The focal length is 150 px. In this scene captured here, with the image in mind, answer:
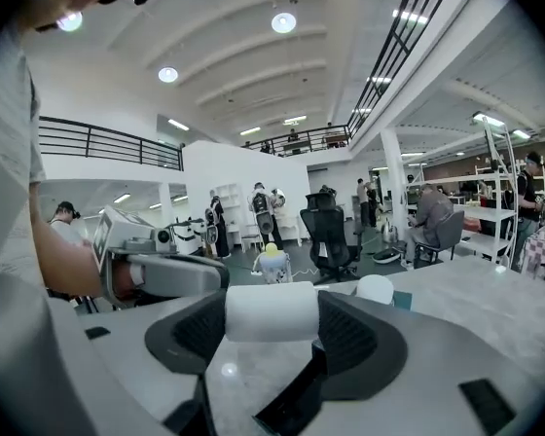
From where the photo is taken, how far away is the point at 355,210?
17.306ft

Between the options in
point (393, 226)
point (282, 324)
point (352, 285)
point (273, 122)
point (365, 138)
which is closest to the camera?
point (282, 324)

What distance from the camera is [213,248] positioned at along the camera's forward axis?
11.307 feet

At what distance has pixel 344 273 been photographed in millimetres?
1763

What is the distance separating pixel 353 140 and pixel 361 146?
40.5 centimetres

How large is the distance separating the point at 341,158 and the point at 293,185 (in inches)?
91.74

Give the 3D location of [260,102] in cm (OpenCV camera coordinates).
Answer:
(-54.2, -536.9, 581.5)

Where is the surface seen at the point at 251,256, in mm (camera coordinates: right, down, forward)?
(-497, 918, 3412)

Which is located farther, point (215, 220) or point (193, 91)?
point (193, 91)

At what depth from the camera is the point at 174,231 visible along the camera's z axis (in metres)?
3.22

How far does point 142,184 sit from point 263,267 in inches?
198.00

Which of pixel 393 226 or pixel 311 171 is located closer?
pixel 393 226

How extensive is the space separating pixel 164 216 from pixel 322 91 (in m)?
8.06

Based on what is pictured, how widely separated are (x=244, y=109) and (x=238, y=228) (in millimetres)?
6033

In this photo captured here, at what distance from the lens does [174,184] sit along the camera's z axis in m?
4.33

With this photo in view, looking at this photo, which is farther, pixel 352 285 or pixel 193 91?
pixel 193 91

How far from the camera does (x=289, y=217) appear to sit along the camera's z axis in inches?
147.53

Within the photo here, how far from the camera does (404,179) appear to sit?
7.698 feet

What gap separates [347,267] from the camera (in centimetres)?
169.0

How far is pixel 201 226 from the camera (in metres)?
4.28

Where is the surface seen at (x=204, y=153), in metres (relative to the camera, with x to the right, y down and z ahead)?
(-2.148, -2.075, 4.222)

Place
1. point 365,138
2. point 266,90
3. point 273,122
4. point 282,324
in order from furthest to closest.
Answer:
point 273,122, point 266,90, point 365,138, point 282,324

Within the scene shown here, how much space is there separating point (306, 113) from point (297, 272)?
26.788 ft
